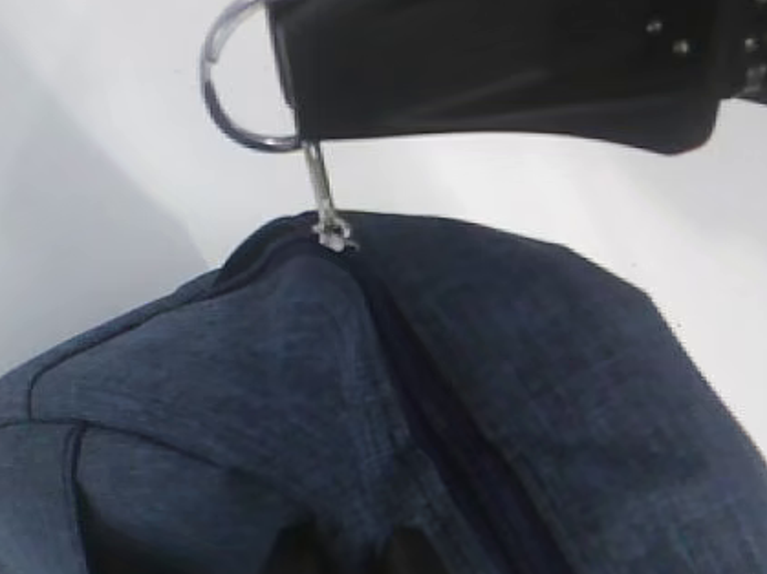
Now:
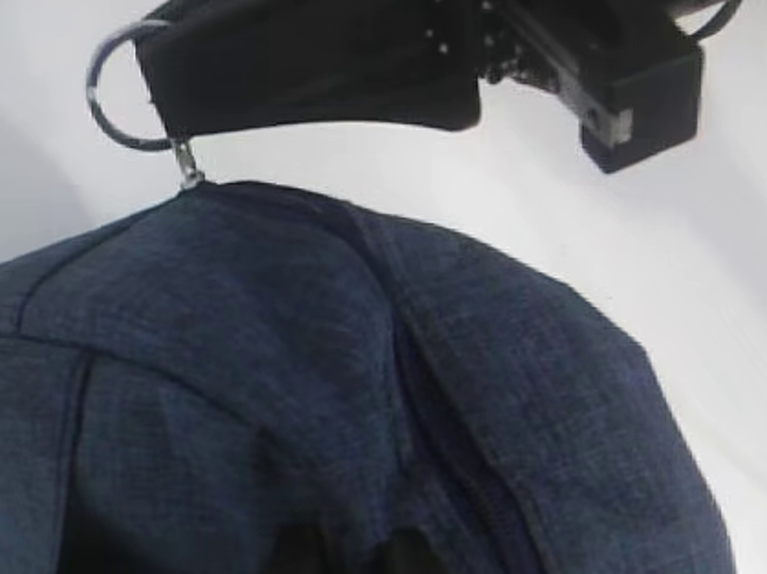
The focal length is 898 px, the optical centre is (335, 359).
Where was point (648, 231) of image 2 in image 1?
[723, 257]
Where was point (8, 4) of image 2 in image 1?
out of view
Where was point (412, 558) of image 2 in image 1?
on the gripper
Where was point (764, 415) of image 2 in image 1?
out of view
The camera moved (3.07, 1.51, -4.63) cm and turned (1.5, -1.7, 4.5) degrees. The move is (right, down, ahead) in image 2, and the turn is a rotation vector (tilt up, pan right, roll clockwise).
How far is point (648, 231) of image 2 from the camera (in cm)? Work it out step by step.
Match in image 1: (723, 257)
Lens distortion: small
Corrected for the turn = (723, 257) rotated by (-1.5, 1.7, -4.5) degrees = (745, 248)
Parallax in x = 745 - 648 = 97 px
Pixels from centre = 745 - 335 = 410 px
Depth = (focal length * move right - pixels from centre * move ahead) / parallax = (898 * 3.07 - 410 * (-4.63)) / 97 = (2756.86 - (-1898.3)) / 97 = 4655.16 / 97 = 48.0 cm
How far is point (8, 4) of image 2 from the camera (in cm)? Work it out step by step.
Match in image 1: out of view, so can't triangulate
Depth: about 41.1 cm
